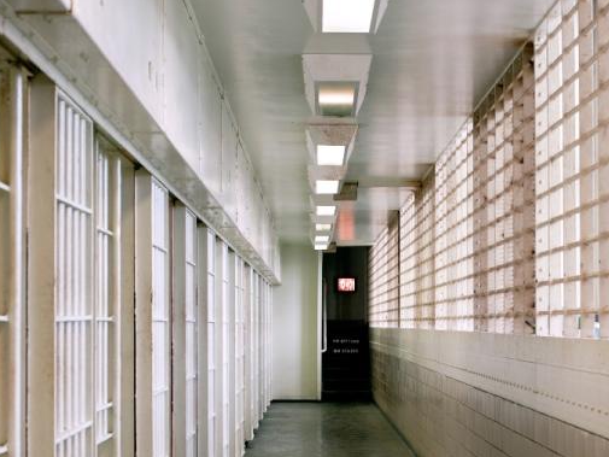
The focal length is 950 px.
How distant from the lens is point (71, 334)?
12.2ft

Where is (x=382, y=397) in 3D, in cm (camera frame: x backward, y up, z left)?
(-1688, -305, -142)

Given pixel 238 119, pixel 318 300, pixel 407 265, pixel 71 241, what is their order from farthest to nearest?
1. pixel 318 300
2. pixel 407 265
3. pixel 238 119
4. pixel 71 241

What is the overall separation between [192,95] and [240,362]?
6680 millimetres

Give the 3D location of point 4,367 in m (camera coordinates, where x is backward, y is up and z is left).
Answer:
(-3.01, -0.44, 0.93)

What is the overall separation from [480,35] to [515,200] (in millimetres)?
1100

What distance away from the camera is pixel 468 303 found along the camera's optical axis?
8324 millimetres

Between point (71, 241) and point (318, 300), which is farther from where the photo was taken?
point (318, 300)

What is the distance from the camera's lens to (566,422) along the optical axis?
15.6 ft

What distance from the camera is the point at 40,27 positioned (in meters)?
2.86

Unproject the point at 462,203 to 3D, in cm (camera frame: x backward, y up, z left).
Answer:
(-861, 23, -145)

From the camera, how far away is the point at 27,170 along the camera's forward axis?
3295mm

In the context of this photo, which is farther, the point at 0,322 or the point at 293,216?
the point at 293,216

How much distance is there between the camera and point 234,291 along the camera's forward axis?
11.0 meters

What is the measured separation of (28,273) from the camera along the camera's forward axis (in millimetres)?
3307

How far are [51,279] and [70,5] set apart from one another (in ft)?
3.31

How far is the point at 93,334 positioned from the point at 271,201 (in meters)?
9.58

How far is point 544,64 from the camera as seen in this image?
5542 mm

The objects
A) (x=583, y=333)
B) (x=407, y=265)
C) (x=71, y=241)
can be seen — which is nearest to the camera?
(x=71, y=241)

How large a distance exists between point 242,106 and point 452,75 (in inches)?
72.4

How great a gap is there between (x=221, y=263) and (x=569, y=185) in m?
4.70

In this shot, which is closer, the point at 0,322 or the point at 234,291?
the point at 0,322

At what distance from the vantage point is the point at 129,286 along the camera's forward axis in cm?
489
